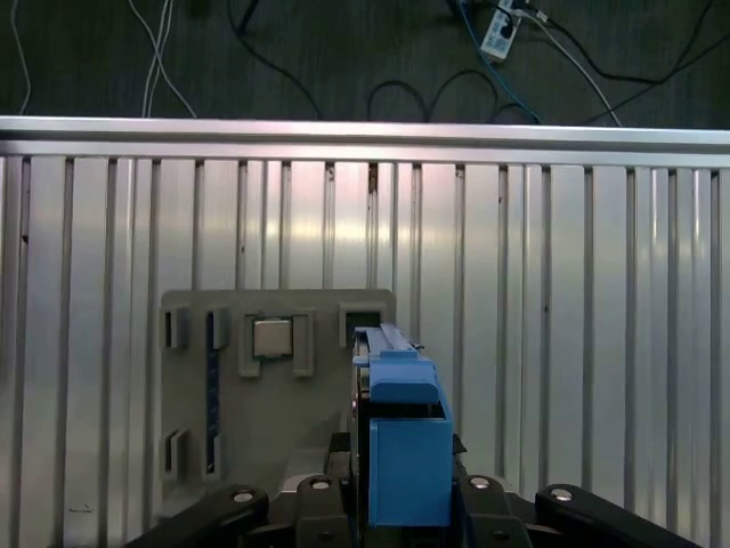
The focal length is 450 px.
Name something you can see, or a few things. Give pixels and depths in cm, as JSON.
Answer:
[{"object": "slatted table", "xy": [570, 341], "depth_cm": 41.4}, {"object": "square chip", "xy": [273, 339], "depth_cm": 39.5}, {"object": "disk", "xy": [405, 457], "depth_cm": 11.5}, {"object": "grey holder plate", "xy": [285, 457], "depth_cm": 40.1}, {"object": "thin stick", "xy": [211, 394], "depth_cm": 39.1}]

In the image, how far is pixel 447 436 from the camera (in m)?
0.12

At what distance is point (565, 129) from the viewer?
1.366 ft

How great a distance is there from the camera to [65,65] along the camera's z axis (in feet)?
4.18

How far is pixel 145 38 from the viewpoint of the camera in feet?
4.17

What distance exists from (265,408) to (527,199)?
1.002 ft

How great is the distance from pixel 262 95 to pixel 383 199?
3.275 ft

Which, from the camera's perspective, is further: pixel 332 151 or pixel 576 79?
pixel 576 79

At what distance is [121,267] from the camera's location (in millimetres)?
412

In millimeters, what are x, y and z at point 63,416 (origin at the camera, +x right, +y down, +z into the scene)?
(-274, 125, 410)

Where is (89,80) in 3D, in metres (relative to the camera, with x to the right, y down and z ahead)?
(-0.775, -0.564, 1.271)

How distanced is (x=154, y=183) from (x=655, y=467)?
1.746 feet

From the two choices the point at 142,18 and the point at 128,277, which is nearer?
the point at 128,277

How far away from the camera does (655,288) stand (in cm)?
41.6

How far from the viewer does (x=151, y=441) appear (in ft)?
1.34

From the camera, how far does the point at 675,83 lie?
1.29 meters

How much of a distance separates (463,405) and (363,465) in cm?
30.9
